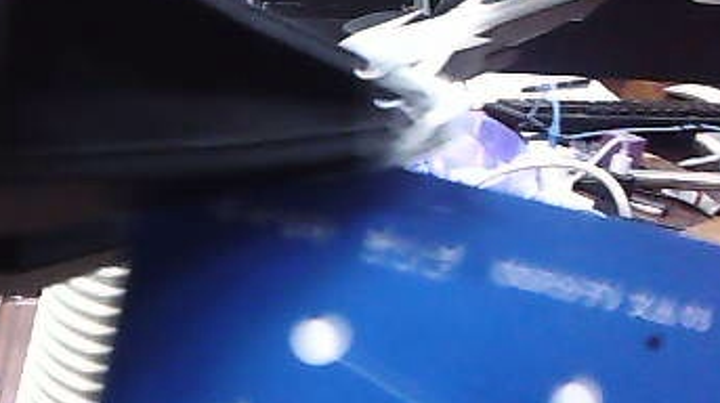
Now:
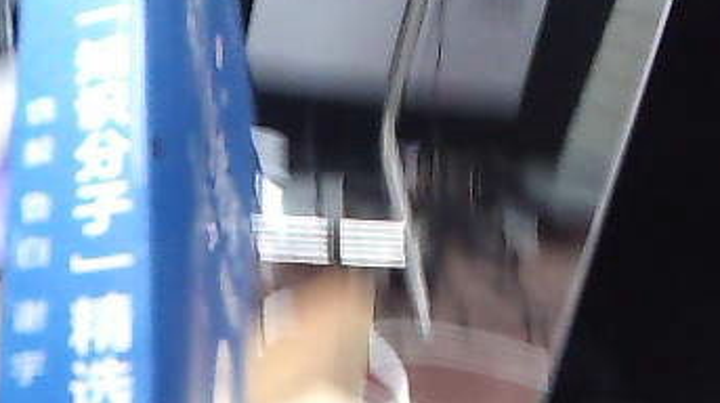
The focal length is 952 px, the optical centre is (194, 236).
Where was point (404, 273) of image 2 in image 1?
out of view
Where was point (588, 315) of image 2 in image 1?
out of view
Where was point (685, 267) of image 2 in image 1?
out of view
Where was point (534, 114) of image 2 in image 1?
out of view
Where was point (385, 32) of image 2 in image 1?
out of view
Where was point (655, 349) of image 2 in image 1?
out of view
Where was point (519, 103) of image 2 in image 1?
out of view
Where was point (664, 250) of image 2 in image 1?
out of view
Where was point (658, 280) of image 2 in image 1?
out of view
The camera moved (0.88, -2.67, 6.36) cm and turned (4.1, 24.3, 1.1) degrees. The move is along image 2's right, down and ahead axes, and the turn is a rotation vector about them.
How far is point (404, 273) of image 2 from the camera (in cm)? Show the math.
Match in image 1: out of view, so can't triangulate
Depth by eye ≈ 110.4 cm
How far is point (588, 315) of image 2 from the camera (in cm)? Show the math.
Match in image 1: out of view, so can't triangulate
Depth by eye ≈ 52.0 cm
